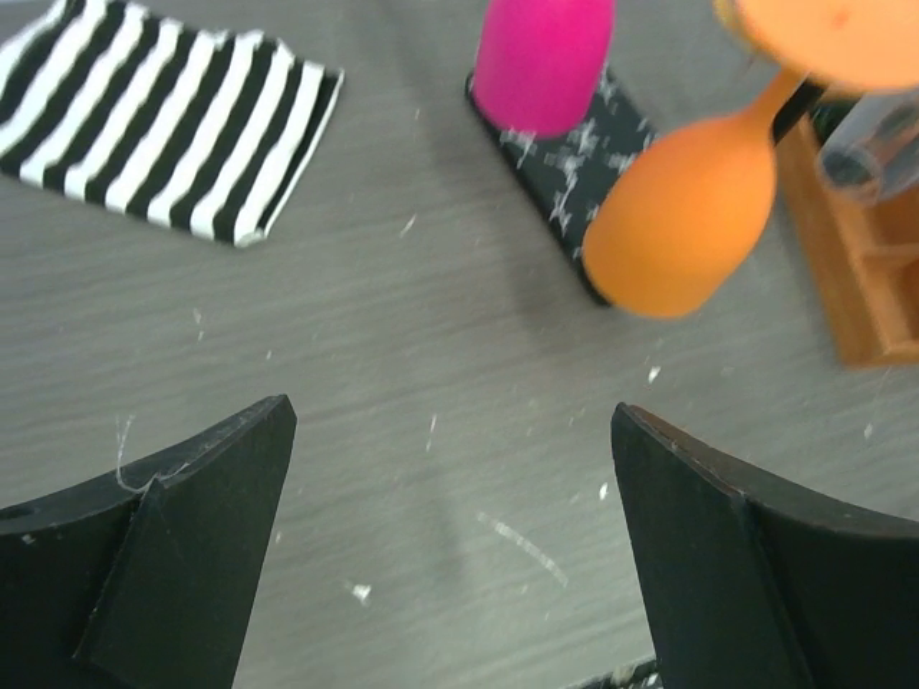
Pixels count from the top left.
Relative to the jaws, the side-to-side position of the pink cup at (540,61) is 4.8 centimetres to the right.
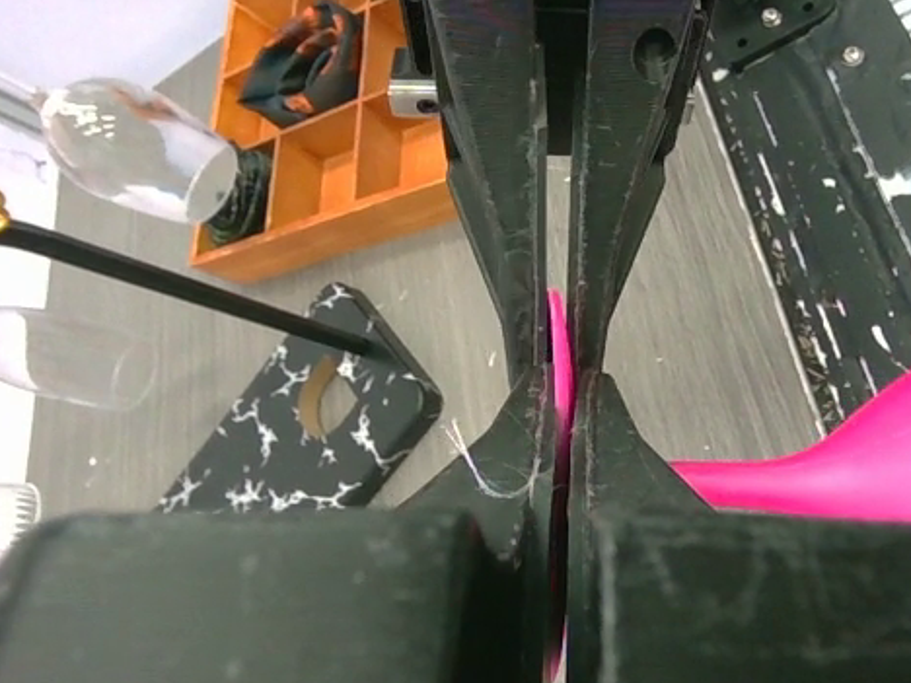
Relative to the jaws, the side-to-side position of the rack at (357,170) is 14.5 centimetres to the left.
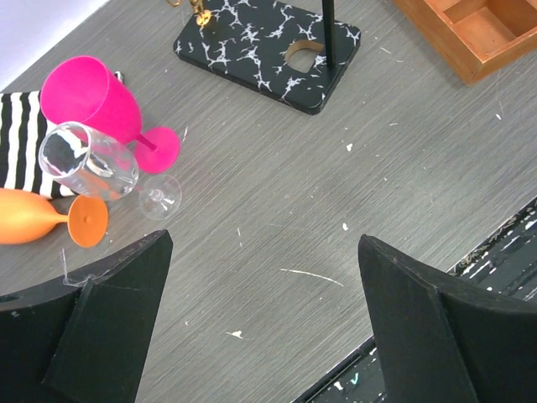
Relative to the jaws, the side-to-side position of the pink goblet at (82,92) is 21.4 centimetres to the left.
